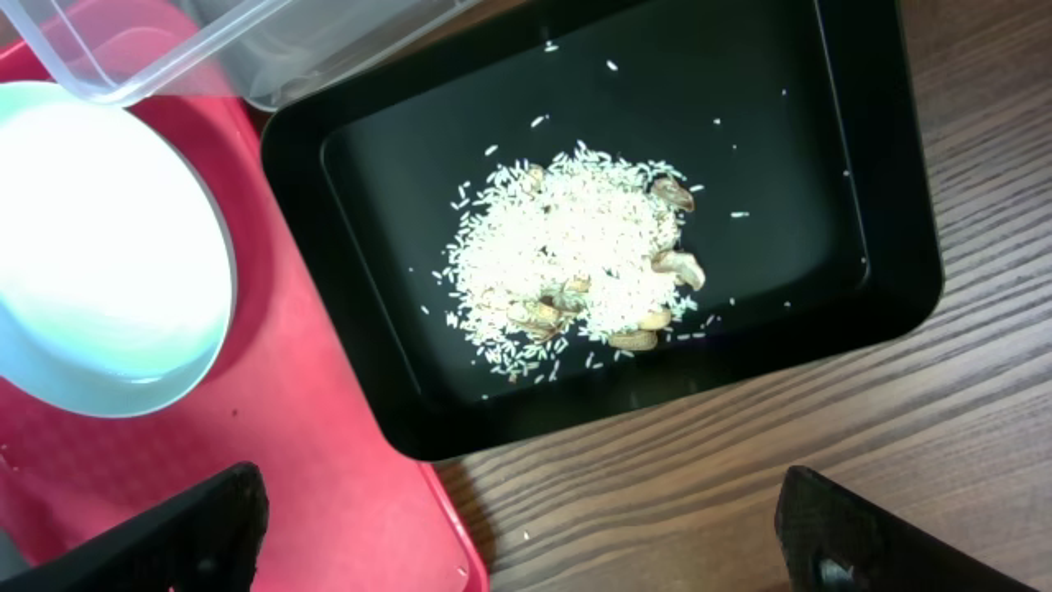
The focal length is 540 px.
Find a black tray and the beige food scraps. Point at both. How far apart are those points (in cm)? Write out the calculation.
Black tray: at (822, 196), depth ≈ 25.7 cm
Beige food scraps: at (574, 262), depth ≈ 27.3 cm
Difference in the image plane ≈ 12.3 cm
Depth difference = 27.3 − 25.7 = 1.6 cm
Distance = √(difference in the image plane² + depth difference²) = √(12.3² + 1.6²) = 12.4 cm
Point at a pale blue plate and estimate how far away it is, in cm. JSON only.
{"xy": [99, 262], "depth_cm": 30.4}
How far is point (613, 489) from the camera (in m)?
0.32
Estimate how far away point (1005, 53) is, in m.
0.23
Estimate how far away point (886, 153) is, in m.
0.23
